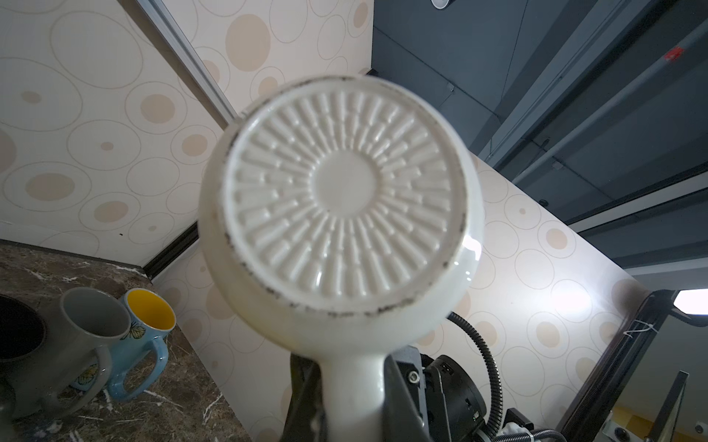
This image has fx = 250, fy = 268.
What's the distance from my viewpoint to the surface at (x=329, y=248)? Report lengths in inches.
3
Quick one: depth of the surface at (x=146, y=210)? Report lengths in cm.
61
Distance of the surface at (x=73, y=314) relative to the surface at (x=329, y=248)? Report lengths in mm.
443
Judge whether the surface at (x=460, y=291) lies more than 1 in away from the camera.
Yes
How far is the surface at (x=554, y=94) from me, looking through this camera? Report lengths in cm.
205
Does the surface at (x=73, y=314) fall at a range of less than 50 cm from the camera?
Yes
